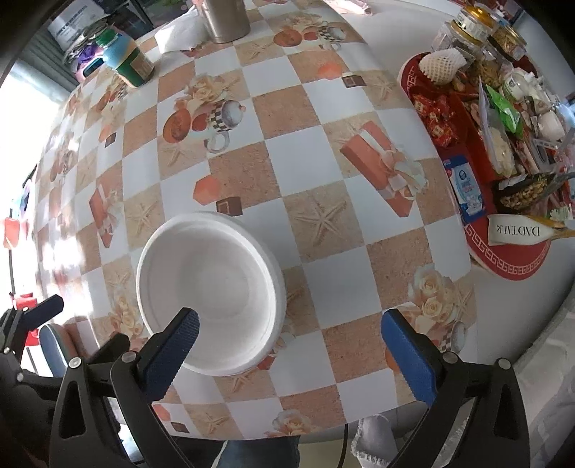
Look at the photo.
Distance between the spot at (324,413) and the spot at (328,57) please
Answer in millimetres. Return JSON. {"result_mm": 431}
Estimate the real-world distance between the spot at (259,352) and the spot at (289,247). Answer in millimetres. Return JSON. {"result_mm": 98}
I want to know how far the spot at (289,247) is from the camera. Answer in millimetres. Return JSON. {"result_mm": 206}
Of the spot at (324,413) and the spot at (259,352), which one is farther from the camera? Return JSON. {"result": "spot at (324,413)"}
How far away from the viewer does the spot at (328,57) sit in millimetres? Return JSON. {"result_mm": 208}
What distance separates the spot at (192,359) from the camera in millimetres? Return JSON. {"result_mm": 159}
